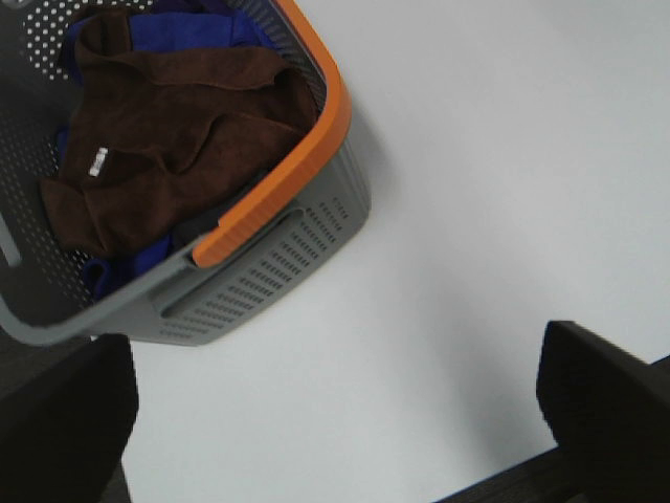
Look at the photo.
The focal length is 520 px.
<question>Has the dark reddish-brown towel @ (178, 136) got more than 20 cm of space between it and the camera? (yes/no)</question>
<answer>Yes.</answer>
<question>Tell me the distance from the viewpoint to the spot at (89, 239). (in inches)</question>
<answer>Somewhere near 17.0 in.</answer>
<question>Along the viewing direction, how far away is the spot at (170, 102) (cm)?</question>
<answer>Maybe 50.0 cm.</answer>
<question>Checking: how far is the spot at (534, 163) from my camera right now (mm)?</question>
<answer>I'd say 464 mm.</answer>
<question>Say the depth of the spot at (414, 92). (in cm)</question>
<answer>Looks like 51.6 cm.</answer>
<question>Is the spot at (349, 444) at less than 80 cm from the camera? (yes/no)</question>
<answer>Yes.</answer>
